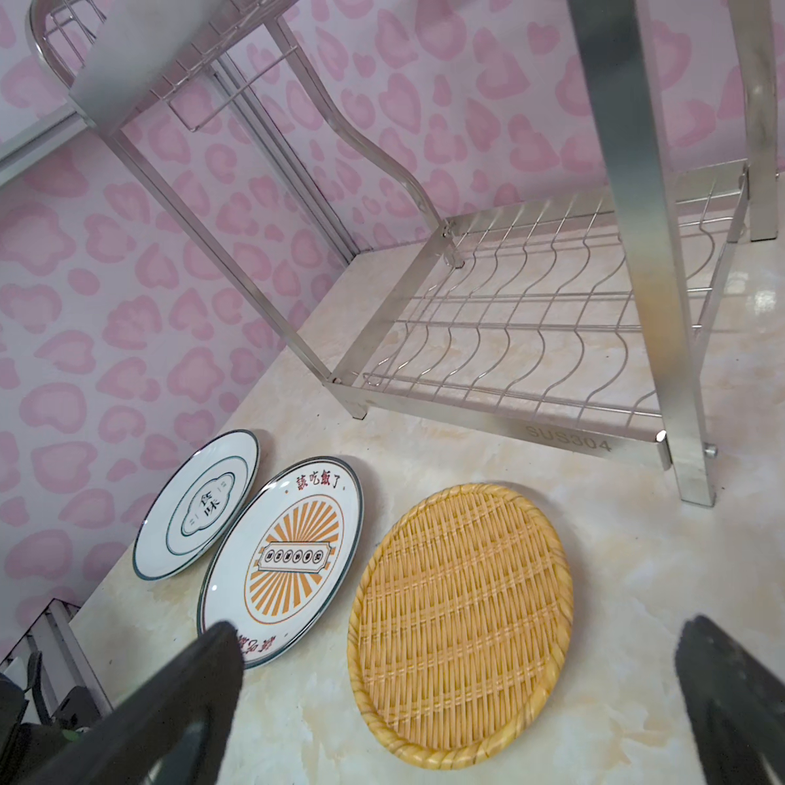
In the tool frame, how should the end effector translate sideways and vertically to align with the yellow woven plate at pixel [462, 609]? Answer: Right by 0.1 in / down by 7.5 in
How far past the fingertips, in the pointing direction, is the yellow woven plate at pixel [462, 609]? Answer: Roughly 6.4 in
